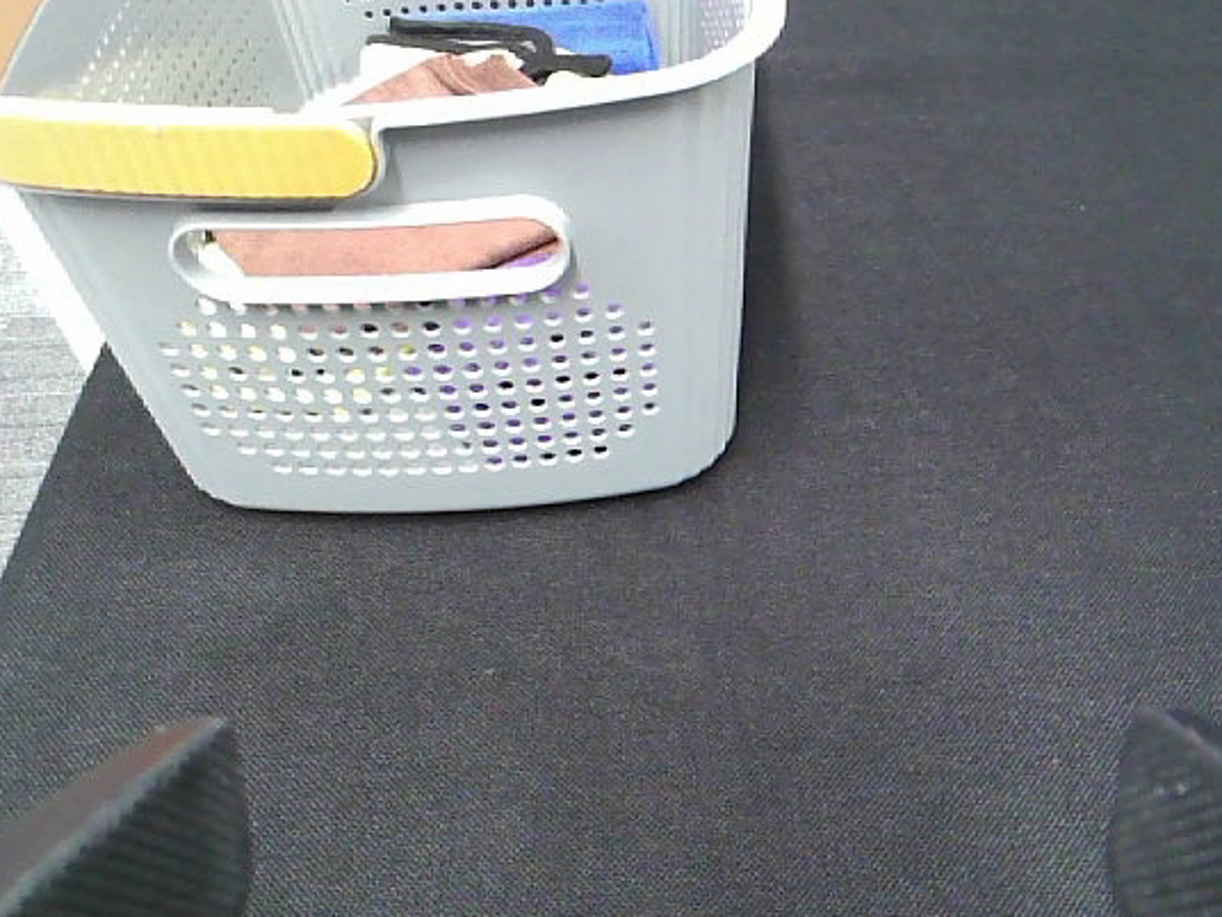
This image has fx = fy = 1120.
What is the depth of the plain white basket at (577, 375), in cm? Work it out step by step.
True size ≈ 21.4 cm
Edges: (143, 401), (745, 215)
Size in pixels = √((745 - 143)² + (401 - 215)²) = 630 px
Distance from the camera = focal length × true size / size in pixels = 1120 × 21.4 / 630 = 38.0 cm
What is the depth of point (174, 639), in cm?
41.3
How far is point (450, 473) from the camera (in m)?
0.418
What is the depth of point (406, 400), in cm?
38.5
